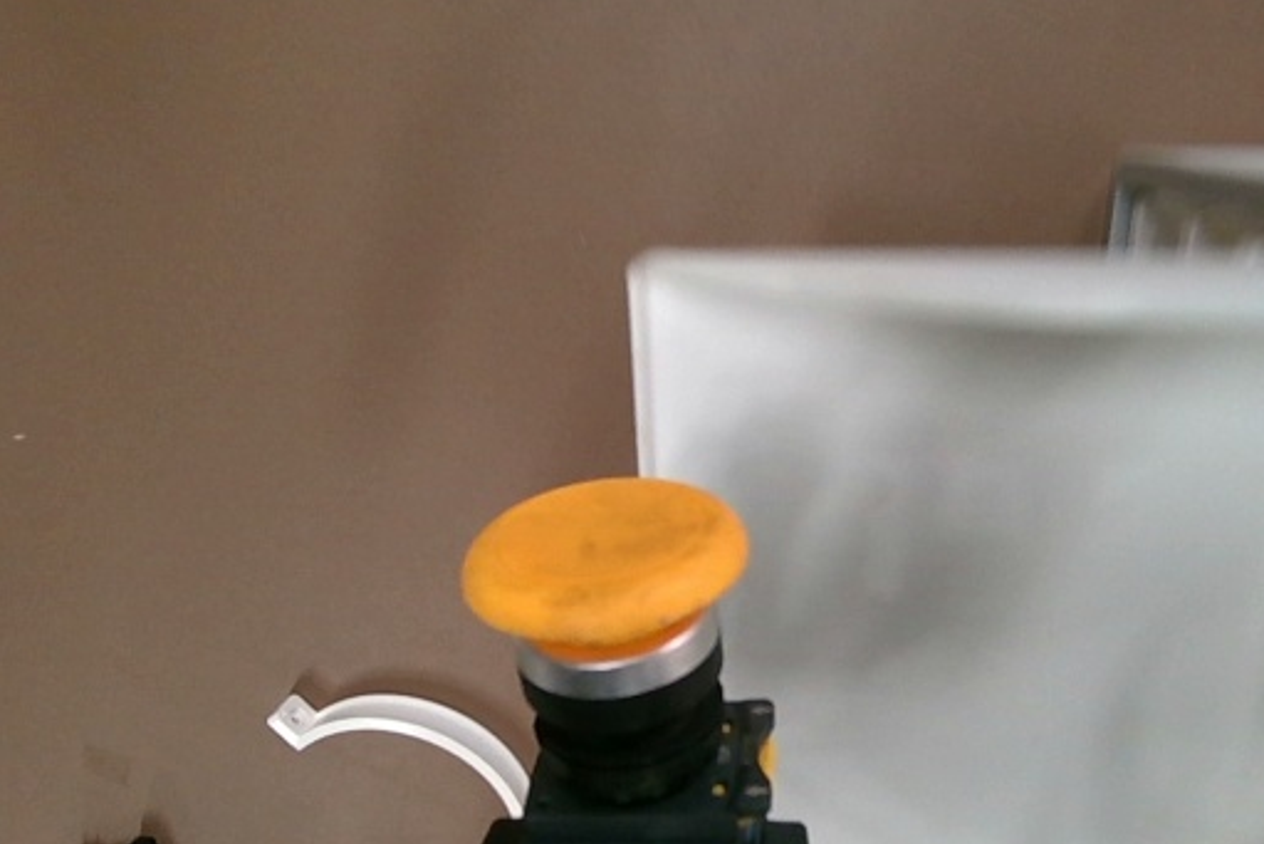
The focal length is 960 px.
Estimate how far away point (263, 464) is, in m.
0.496
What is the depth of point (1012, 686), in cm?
25.6
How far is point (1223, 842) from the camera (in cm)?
26.7
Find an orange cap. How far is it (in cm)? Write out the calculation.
Position in the image: (597, 570)
Endpoints: (462, 577), (746, 559)
Span in pixels = √((746 - 462)² + (577 - 559)²) = 285 px
True span ≈ 3.9 cm
Depth = focal length · true span / span in pixels = 960 · 3.9 / 285 = 13.1 cm
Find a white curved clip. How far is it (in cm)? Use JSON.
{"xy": [421, 719], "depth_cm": 54.3}
